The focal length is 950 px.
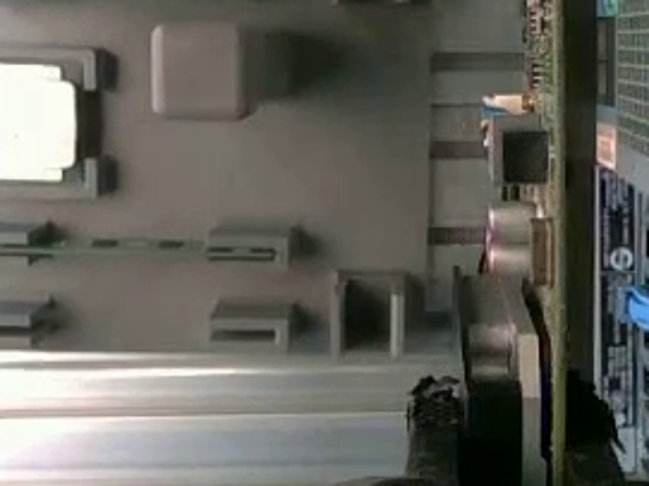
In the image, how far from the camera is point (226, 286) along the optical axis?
442 mm

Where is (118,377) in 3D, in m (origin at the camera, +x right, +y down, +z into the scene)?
(-0.094, 0.061, 0.465)

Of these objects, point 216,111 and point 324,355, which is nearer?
point 216,111

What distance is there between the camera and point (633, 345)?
0.417 m

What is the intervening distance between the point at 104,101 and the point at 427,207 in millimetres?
151

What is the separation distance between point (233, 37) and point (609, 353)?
235 millimetres

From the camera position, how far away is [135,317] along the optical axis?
1.479ft

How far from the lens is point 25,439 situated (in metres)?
0.478

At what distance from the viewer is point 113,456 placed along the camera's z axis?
473 mm

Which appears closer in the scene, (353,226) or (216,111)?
(216,111)

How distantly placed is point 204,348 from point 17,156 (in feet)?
0.385

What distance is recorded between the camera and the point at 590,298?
41.6 cm

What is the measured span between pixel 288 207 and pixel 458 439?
0.307 m

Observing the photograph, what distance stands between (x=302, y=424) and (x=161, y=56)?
22.6cm

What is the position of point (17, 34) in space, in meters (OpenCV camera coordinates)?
(-0.134, -0.093, 0.431)

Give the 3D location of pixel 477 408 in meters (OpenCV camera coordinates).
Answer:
(0.021, 0.023, 0.132)

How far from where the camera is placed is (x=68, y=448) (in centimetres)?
47.6

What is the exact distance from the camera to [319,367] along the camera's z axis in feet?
1.486

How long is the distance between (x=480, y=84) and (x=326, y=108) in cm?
7.0

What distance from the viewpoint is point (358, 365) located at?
1.477 feet

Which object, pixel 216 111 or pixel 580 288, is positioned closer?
pixel 216 111
